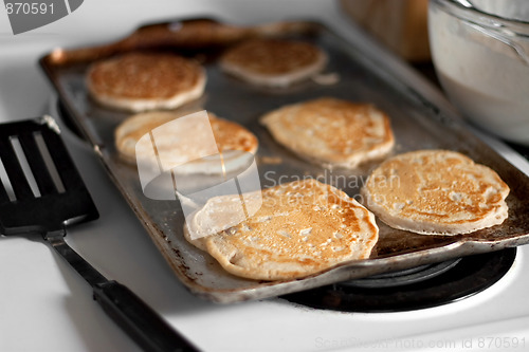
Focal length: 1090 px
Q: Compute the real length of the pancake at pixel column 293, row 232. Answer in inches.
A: About 4.4 in
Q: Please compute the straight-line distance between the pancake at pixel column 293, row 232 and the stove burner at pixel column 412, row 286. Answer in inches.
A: About 3.3 in
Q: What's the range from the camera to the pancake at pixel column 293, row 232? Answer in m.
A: About 0.697 m
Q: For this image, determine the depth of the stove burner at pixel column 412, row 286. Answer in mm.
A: About 672 mm
